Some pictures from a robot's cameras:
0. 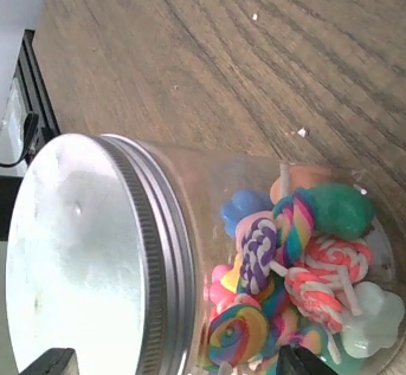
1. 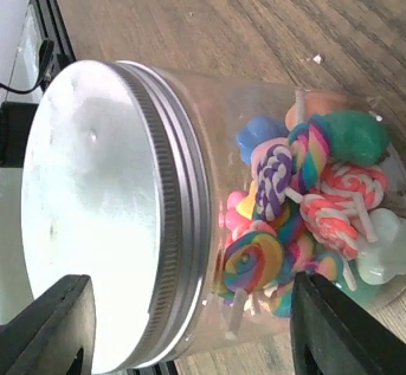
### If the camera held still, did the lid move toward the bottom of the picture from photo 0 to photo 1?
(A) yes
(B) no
B

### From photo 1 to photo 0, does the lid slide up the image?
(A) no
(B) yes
A

